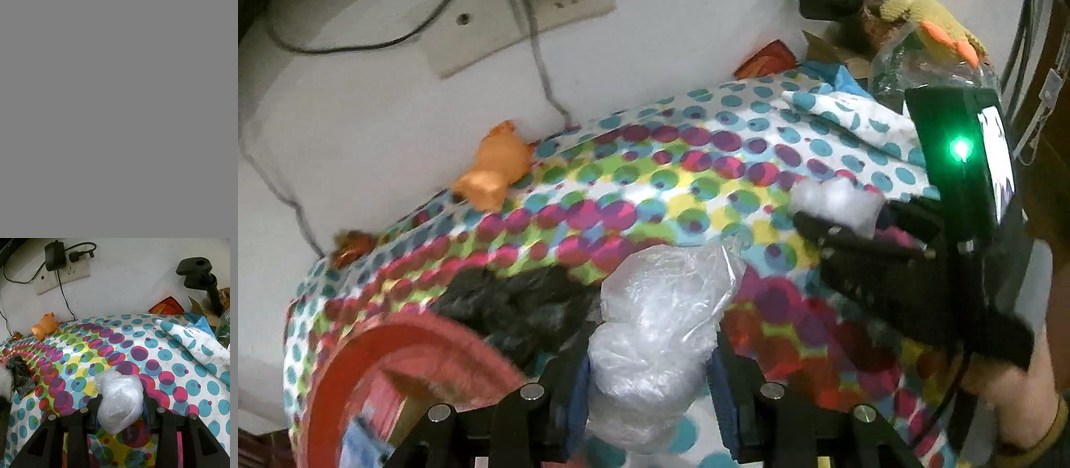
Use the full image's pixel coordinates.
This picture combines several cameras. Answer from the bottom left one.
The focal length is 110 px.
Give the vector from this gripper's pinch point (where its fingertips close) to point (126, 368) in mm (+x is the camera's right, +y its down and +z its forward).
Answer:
(7, -23, 25)

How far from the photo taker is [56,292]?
230 millimetres

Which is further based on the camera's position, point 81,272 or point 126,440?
point 81,272

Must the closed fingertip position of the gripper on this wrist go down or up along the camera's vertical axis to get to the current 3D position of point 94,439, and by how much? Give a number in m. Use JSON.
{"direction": "down", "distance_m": 0.050}

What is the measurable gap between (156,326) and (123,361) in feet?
0.376

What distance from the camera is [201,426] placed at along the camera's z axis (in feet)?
0.142

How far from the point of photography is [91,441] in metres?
0.089

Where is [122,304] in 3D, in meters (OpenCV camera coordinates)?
(0.016, -0.123, 0.253)

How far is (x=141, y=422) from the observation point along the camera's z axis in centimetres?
9.7

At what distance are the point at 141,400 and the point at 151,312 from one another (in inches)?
9.31

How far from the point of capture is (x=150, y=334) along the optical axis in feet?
0.647

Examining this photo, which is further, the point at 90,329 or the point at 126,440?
the point at 90,329

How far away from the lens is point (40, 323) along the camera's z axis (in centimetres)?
23.6

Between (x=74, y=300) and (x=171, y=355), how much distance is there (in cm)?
26.0

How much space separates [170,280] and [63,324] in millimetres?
310

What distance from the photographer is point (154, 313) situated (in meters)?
0.254

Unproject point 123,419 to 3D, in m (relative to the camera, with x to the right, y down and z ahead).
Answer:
(0.006, 0.051, 0.073)

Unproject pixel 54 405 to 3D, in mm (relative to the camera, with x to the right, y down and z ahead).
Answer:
(-87, 73, 124)

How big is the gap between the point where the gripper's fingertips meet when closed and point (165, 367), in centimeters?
7.0

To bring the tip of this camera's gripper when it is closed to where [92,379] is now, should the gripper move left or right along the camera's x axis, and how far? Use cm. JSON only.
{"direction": "left", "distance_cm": 4.2}

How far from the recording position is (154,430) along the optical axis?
5.8 centimetres

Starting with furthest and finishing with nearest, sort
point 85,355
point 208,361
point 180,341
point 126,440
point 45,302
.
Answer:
point 45,302, point 85,355, point 180,341, point 208,361, point 126,440

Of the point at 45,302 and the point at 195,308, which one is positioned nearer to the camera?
the point at 195,308

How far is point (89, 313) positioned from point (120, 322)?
9.6 cm

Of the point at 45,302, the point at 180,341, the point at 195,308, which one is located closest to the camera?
the point at 180,341

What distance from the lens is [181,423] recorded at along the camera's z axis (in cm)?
5.8

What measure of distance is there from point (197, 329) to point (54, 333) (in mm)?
338
